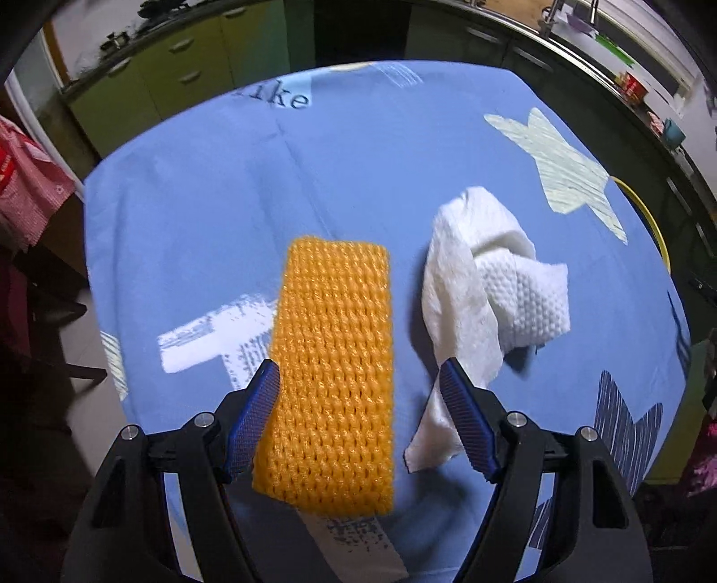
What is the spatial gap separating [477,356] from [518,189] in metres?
0.172

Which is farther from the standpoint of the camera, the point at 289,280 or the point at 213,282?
the point at 213,282

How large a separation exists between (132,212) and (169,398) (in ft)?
0.551

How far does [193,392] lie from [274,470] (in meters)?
0.072

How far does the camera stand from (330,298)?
5.20 inches

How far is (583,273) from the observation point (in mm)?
177

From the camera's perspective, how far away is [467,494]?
0.391ft

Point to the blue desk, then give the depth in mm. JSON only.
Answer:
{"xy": [223, 189], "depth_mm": 187}

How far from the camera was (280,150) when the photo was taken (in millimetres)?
204

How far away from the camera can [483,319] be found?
0.121 m

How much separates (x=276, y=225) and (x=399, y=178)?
0.323 feet

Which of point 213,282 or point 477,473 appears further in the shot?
point 213,282

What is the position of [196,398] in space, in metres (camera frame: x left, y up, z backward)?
(0.093, -0.060, -0.134)

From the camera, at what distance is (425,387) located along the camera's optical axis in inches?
5.64

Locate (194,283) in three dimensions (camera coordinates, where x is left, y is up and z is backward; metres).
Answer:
(0.106, 0.009, -0.159)

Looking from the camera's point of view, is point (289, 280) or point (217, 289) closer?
point (289, 280)

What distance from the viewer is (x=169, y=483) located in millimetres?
111

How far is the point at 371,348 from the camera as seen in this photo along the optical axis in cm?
12.4
